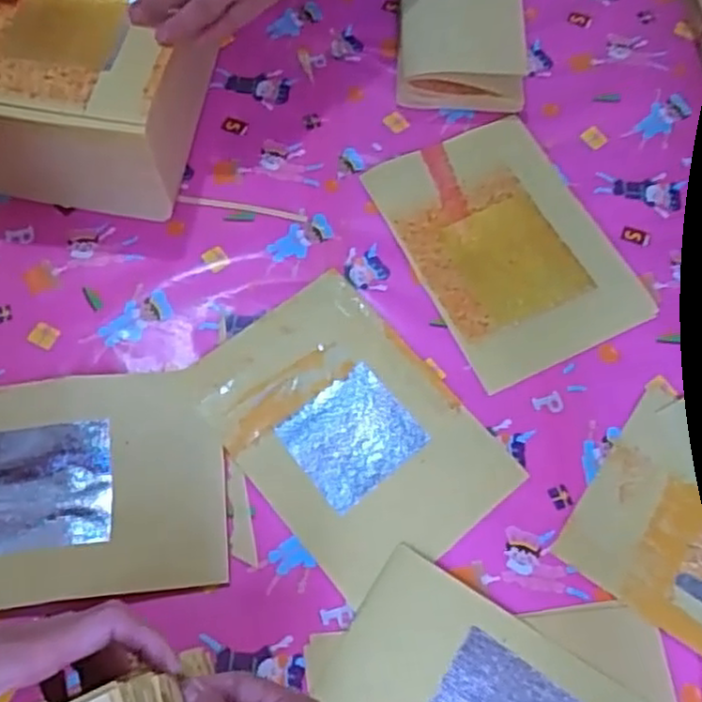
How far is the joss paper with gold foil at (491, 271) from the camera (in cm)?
61.5
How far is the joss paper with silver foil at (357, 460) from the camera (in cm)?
54.7
